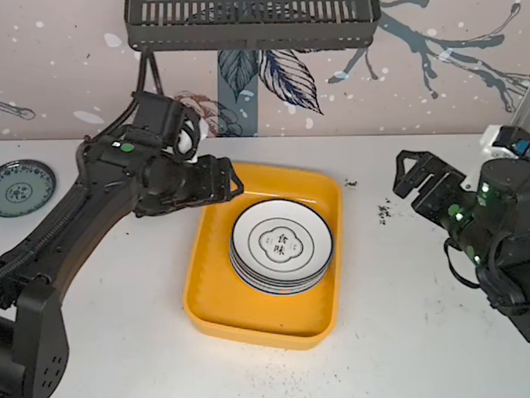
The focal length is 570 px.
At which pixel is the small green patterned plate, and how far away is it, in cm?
(19, 188), 115.1 cm
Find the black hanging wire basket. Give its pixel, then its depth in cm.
(169, 7), 95.2 cm
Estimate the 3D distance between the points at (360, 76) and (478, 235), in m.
0.607
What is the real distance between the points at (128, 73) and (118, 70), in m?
0.022
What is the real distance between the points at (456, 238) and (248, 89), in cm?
61.8
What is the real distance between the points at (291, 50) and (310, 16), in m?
0.075
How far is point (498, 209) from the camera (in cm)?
57.7
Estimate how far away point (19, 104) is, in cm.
119.9
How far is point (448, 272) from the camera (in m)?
0.681
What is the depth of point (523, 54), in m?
1.105
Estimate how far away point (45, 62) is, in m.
1.116
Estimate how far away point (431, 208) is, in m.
0.695
